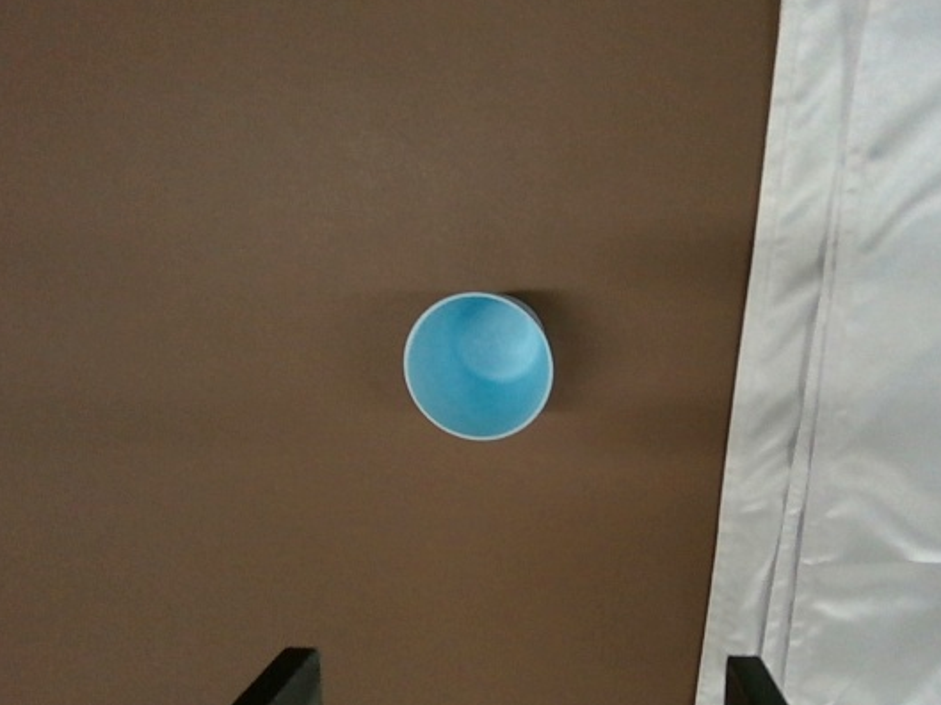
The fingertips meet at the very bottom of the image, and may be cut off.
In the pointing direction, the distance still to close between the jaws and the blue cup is 0.275 metres.
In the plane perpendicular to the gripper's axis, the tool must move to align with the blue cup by 0.045 metres to the left and 0.076 metres up.
